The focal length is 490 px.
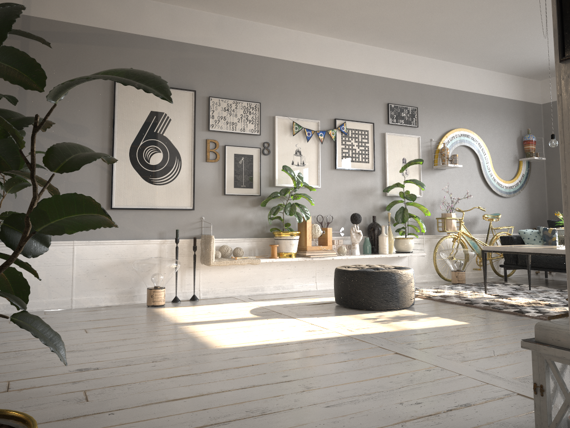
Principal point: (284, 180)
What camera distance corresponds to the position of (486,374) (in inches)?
94.1

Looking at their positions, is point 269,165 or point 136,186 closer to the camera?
point 136,186

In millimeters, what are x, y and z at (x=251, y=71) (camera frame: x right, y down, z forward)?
(-367, -1208, 5450)

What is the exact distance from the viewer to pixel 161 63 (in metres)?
4.98

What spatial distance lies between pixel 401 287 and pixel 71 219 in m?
3.60

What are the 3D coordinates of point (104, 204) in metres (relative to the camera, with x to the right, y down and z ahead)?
(-1.69, 0.23, 4.61)

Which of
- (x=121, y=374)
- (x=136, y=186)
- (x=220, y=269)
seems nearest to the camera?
(x=121, y=374)

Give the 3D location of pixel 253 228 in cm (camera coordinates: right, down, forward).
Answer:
(-34, 51, 530)

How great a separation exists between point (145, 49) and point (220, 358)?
131 inches

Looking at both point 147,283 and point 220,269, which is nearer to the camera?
point 147,283

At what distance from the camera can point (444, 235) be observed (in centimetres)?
655

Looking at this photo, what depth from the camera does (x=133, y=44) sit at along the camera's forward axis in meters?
4.86

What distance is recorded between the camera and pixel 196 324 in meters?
3.67

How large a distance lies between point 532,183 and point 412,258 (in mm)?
2677

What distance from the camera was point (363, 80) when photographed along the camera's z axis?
617cm

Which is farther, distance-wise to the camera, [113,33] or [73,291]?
[113,33]

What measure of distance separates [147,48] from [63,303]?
254 centimetres

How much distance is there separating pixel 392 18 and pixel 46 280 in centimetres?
437

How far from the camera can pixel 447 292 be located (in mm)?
5180

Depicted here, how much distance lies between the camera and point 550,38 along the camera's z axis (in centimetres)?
605

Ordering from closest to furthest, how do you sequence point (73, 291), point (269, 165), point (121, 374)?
point (121, 374)
point (73, 291)
point (269, 165)

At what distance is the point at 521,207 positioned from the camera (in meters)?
7.37

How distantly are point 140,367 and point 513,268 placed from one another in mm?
5162
